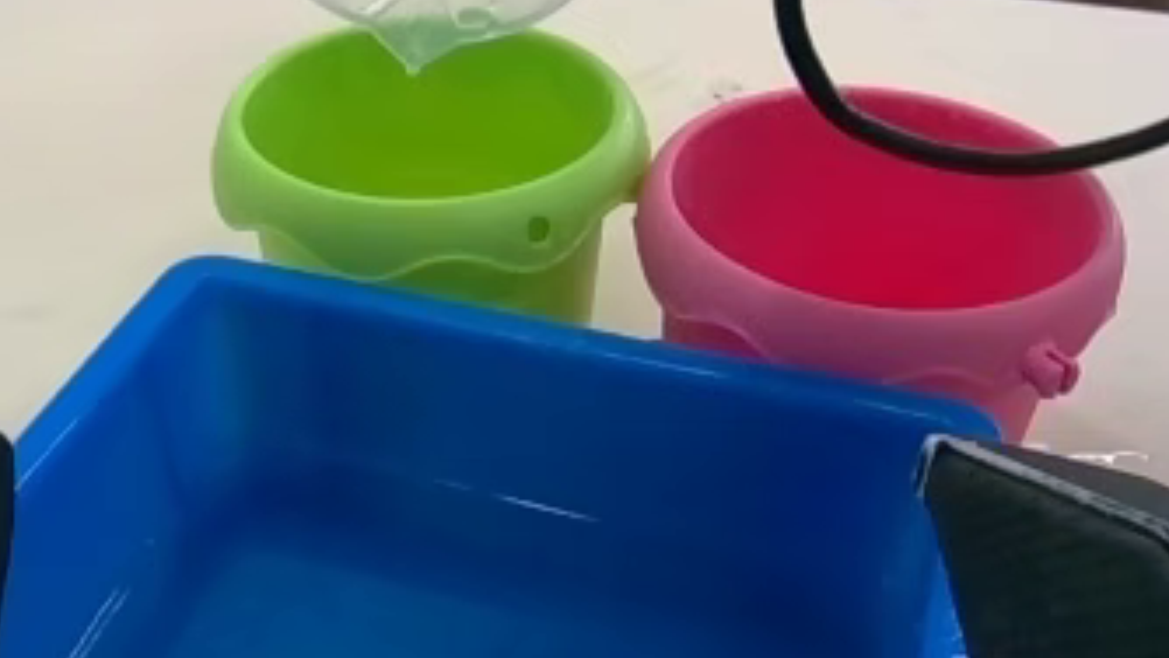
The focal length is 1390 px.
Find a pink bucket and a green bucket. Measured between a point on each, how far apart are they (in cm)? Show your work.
Pink bucket: at (981, 313), depth ≈ 29.7 cm
Green bucket: at (509, 197), depth ≈ 33.7 cm
Gap across the image ≈ 10.4 cm
Depth gap = 33.7 - 29.7 = 4.0 cm
Total distance = √(gap across the image² + depth gap²) = √(10.4² + 4.0²) = 11.1 cm
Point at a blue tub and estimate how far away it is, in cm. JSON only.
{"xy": [376, 582], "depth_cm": 34.6}
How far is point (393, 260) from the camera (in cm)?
33.7
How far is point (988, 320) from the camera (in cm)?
29.7
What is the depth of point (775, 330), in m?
0.31
